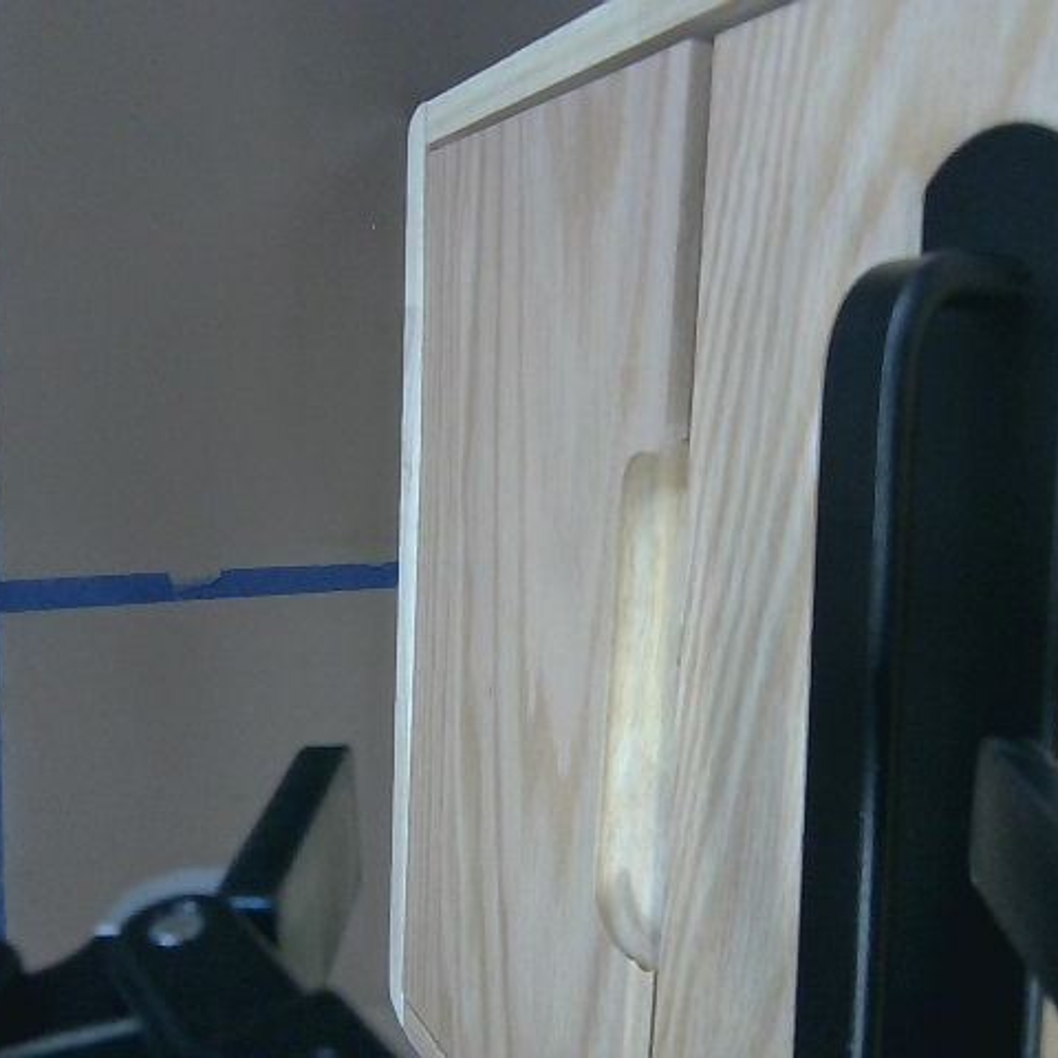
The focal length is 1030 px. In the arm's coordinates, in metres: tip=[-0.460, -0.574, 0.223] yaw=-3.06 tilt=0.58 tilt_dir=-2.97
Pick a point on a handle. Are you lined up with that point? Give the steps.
Handle: at (631, 849)
Going straight down, the gripper lands at: (267, 554)
Gap right in the image ≈ 0.045 m
Gap up in the image ≈ -0.058 m
Image right, in the arm's axes = (cos(yaw), sin(yaw)) = (cos(-3.06), sin(-3.06)) = (-0.997, -0.082)
Image up, in the arm's axes = (-sin(yaw), cos(yaw)) = (0.082, -0.997)
Move = gap right × image right + gap up × image up = 0.045 × (-0.997, -0.082) + (-0.058) × (0.082, -0.997) = (-0.050, 0.054) m
New position = tip + move = (-0.460, -0.574) + (-0.050, 0.054) = (-0.510, -0.520) m
Length of the move = √((-0.050)² + 0.054²) = 0.074 m
Lined up (within 0.02 m)? 0.074 ≥ 0.02, so no
